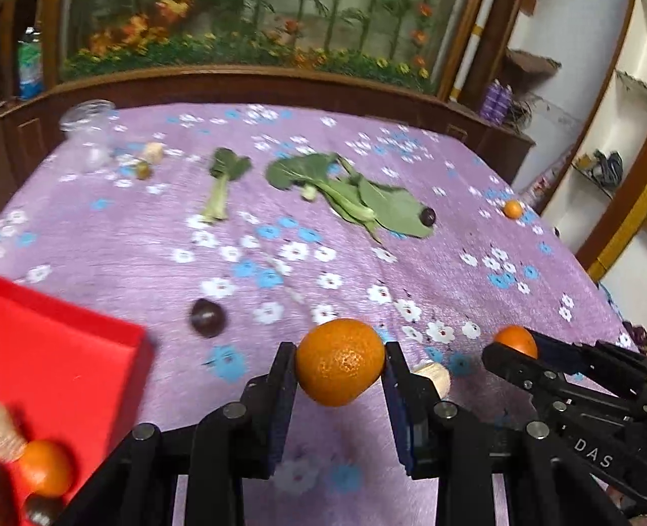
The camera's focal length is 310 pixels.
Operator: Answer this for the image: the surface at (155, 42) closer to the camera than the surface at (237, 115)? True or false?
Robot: false
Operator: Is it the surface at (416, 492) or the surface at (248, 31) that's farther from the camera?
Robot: surface at (248, 31)
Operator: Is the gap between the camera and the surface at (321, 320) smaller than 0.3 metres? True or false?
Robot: true
